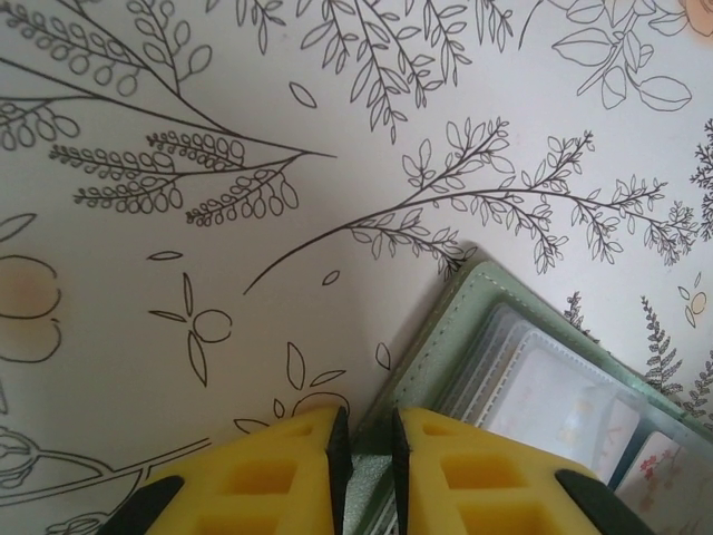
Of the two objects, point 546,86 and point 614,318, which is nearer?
point 546,86

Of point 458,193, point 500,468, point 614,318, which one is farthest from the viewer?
point 614,318

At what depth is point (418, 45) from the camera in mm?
82

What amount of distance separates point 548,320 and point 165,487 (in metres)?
0.092

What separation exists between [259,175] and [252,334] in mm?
30

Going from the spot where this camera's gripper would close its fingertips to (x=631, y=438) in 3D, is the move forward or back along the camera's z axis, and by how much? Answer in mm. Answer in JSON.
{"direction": "forward", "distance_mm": 27}

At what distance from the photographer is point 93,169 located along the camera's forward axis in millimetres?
66

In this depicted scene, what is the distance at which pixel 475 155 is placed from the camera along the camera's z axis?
0.303 ft

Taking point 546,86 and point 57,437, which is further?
point 546,86

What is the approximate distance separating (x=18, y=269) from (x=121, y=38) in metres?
0.038

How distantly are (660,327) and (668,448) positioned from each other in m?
0.036

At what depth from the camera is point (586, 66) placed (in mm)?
99

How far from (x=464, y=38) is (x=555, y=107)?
0.093 ft

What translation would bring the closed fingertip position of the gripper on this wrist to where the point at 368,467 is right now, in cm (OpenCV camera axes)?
(0.0, 1.1, 0.5)

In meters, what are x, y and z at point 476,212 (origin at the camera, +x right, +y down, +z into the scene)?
(0.026, -0.012, 0.096)

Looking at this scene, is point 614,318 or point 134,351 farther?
point 614,318

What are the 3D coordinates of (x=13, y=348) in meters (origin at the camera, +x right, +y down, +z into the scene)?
(-0.054, 0.013, 0.067)

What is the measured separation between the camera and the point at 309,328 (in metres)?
0.086

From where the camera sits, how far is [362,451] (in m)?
0.097

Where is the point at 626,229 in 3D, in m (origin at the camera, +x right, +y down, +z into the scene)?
(0.072, -0.011, 0.116)

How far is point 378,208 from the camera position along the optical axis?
0.086 metres

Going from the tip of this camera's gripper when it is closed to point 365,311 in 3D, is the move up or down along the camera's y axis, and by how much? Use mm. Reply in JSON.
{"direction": "up", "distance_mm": 25}

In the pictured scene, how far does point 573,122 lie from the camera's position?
0.101 m

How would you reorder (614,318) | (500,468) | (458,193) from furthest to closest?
(614,318) → (458,193) → (500,468)

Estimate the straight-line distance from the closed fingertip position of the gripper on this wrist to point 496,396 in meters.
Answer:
0.030

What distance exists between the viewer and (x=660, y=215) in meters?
0.120
